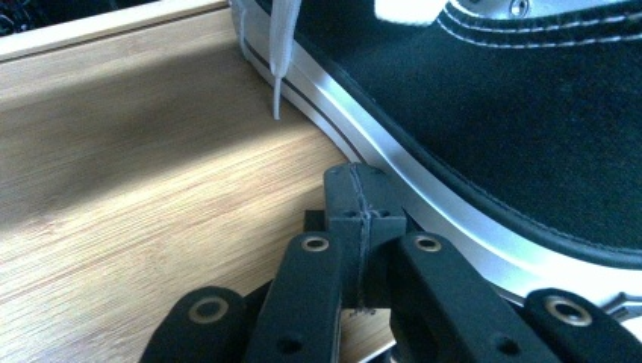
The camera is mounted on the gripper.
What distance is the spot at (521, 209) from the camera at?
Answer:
about 7.6 centimetres
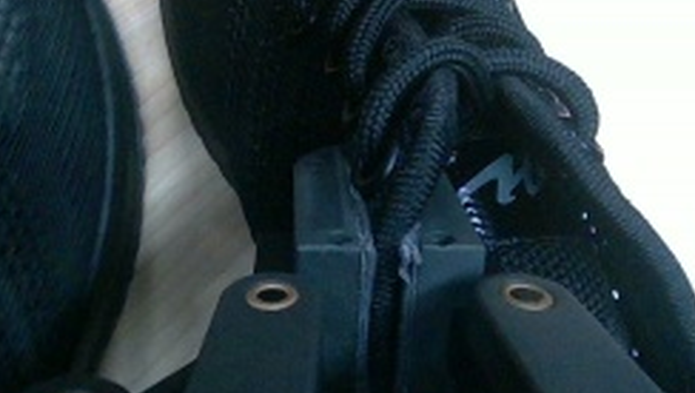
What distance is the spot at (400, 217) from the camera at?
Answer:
about 8.6 centimetres
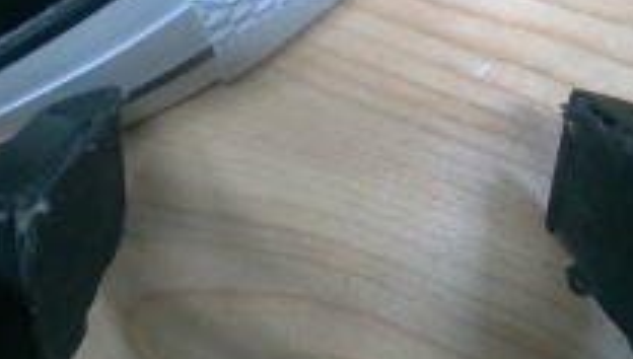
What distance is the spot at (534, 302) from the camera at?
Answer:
about 13.5 centimetres
